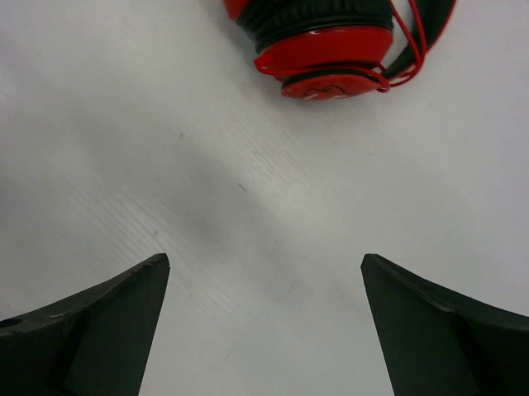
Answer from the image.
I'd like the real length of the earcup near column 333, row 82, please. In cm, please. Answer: Somewhere around 6.0 centimetres.
